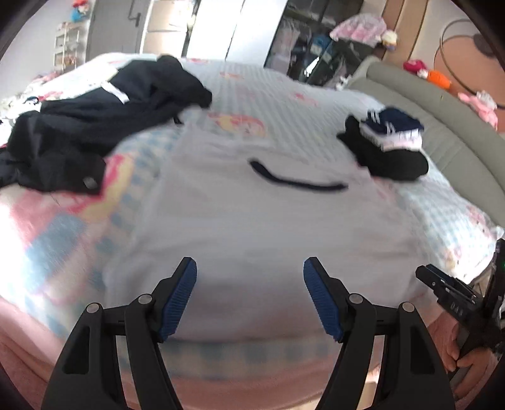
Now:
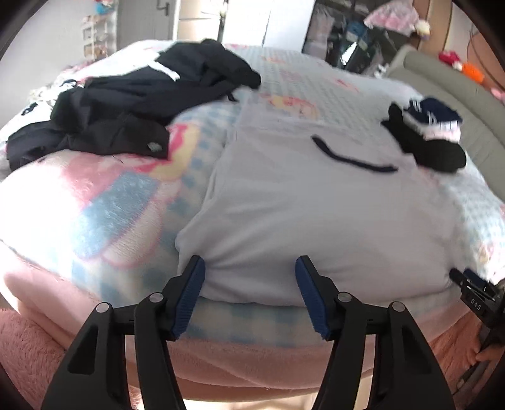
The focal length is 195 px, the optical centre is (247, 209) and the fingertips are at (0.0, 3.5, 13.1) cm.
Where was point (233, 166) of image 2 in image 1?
[163, 200]
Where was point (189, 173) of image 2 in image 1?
[119, 211]
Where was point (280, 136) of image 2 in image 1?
[215, 162]
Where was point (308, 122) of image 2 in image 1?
[250, 144]
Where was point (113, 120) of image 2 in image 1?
[57, 153]
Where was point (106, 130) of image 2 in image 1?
[50, 165]
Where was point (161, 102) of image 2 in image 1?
[106, 129]
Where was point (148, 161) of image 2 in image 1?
[81, 200]
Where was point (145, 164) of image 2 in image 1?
[77, 204]
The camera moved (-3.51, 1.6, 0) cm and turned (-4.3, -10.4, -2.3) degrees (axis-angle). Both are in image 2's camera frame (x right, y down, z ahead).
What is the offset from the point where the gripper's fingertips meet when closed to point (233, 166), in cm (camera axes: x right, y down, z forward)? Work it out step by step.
In image 1: (163, 200)
Lens distortion: too large to triangulate
Depth by eye ≈ 17.2 cm
Right of the camera = (x - centre x) × depth / focal length = (233 - 247) × 17.2 / 195 = -1.2 cm
Down from the camera = (y - centre y) × depth / focal length = (166 - 209) × 17.2 / 195 = -3.8 cm
Offset = (right, down, depth) - fingertips = (-1.2, -3.8, 17.2) - (0.0, 3.5, 13.1) = (-1.2, -7.3, 4.1) cm
Is that point where the fingertips would close? no
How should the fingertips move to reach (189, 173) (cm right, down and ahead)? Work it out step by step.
In image 1: (119, 211)
Lens distortion: too large to triangulate
Depth by eye ≈ 15.8 cm
Right of the camera ≈ -4.9 cm
Down from the camera ≈ -3.0 cm
Offset = (right, down, depth) - fingertips = (-4.9, -3.0, 15.8) - (0.0, 3.5, 13.1) = (-4.9, -6.5, 2.7) cm
Is that point where the fingertips would close? no
